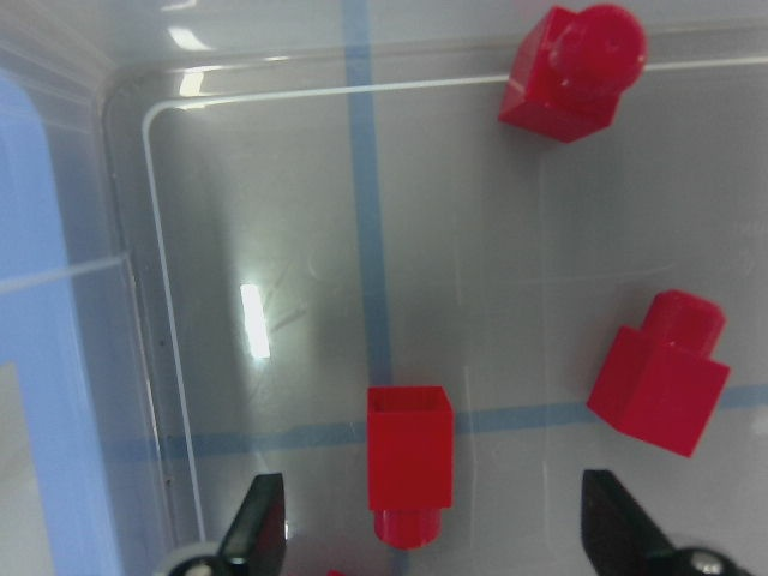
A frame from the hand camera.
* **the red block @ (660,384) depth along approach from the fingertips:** 4.1 centimetres
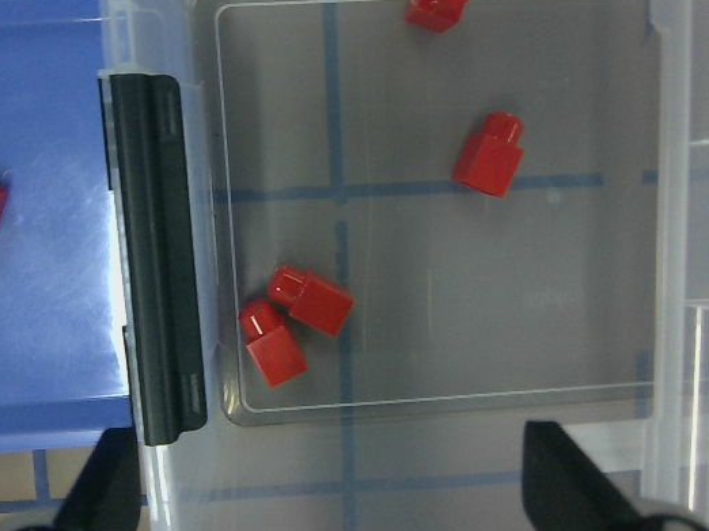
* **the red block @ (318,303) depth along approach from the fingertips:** 27.2 centimetres
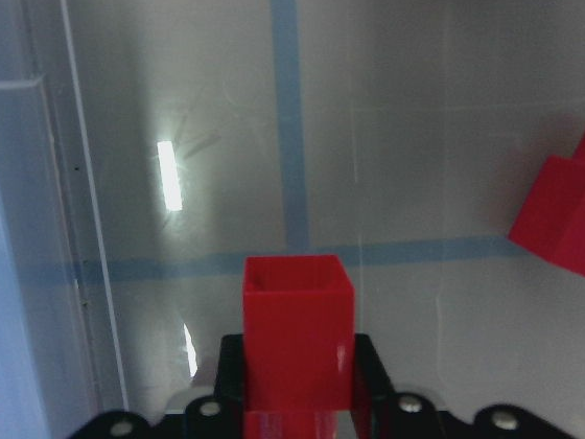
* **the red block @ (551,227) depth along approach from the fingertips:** 1.5 centimetres
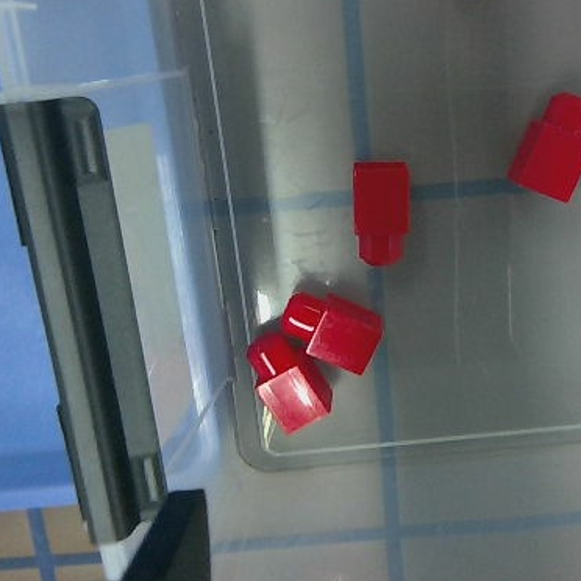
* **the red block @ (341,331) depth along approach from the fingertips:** 25.0 centimetres
